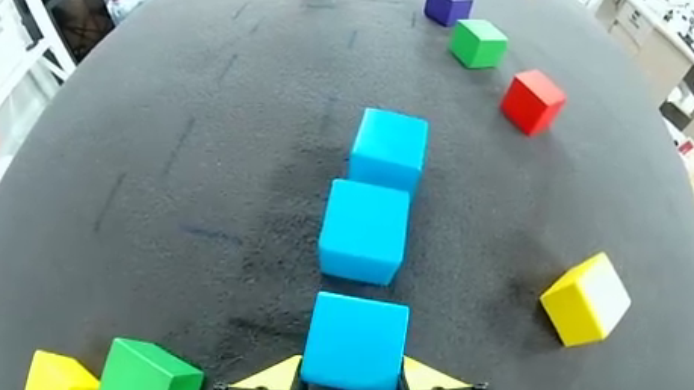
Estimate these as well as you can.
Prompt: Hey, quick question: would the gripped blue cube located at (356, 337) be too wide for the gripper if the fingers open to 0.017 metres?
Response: Yes

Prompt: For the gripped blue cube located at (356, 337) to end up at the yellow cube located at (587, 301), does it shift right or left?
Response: right

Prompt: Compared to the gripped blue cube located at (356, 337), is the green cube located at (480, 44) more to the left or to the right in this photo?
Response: right

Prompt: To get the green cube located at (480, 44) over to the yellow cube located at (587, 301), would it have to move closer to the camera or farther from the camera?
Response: closer

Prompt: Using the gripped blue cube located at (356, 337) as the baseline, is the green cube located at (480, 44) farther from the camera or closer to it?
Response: farther

